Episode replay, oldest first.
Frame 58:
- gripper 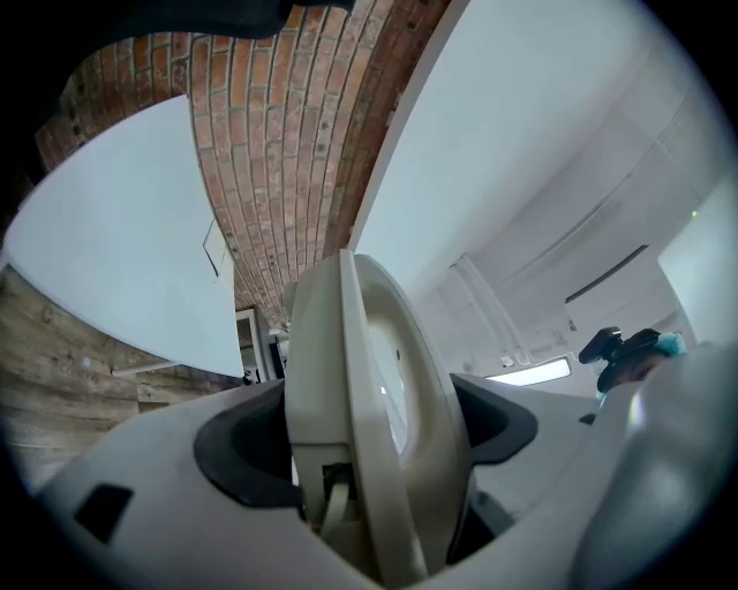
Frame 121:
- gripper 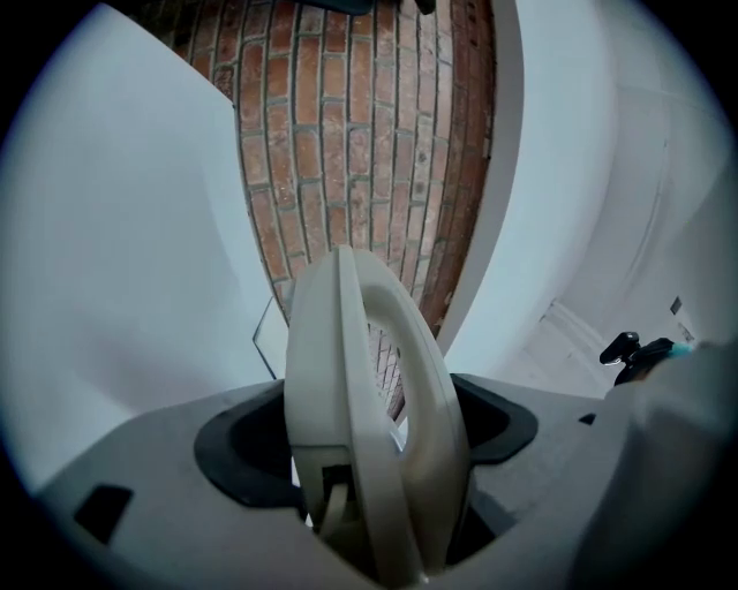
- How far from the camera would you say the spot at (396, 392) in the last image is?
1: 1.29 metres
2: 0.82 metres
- 1: 1.29 metres
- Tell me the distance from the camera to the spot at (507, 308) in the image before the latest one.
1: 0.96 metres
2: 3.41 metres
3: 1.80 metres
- 3: 1.80 metres
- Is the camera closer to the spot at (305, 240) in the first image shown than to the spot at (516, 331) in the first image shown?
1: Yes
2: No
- 1: Yes
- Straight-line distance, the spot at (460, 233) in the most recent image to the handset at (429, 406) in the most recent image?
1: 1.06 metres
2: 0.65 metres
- 2: 0.65 metres
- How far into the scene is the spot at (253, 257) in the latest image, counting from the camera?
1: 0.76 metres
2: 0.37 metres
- 2: 0.37 metres
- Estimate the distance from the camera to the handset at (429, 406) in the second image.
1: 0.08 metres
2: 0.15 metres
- 1: 0.08 metres
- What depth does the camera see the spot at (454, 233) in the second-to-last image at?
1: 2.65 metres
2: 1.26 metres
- 2: 1.26 metres
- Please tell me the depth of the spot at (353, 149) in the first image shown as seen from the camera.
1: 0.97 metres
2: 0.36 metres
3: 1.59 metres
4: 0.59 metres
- 4: 0.59 metres
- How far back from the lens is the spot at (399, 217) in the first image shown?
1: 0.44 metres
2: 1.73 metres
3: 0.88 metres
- 3: 0.88 metres
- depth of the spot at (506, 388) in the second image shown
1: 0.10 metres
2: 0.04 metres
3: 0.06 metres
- 3: 0.06 metres
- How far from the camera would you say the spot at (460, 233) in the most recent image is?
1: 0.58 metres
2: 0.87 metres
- 1: 0.58 metres
